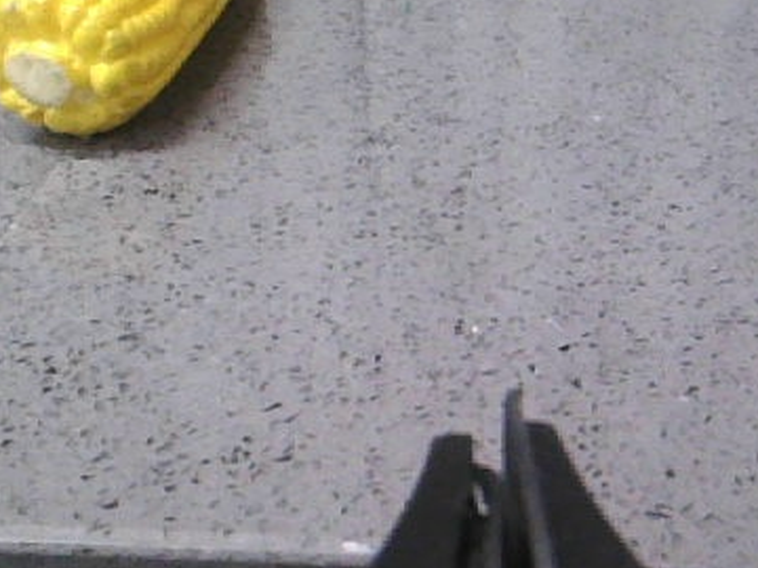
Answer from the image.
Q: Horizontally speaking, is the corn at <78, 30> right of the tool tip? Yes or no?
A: No
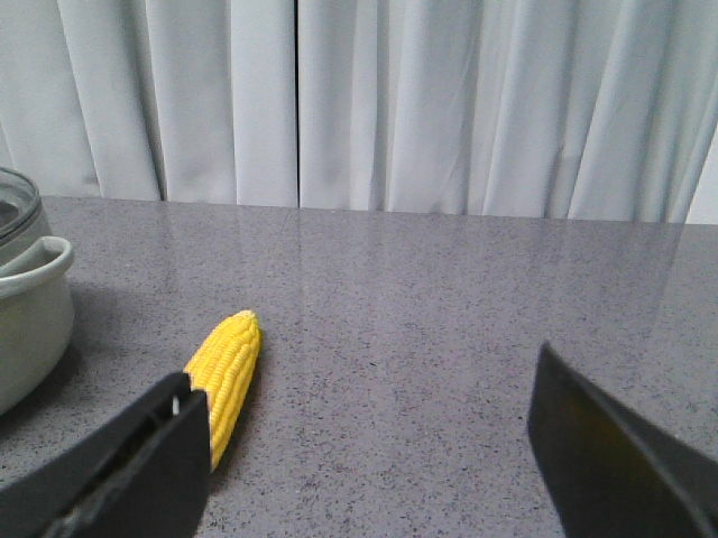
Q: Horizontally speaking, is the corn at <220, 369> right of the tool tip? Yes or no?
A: No
